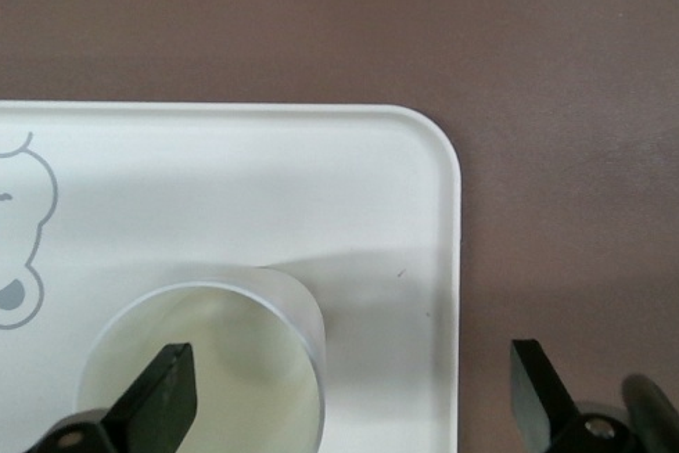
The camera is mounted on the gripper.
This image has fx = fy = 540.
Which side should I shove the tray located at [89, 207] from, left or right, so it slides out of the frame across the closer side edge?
Right.
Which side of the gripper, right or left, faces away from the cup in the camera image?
Right.
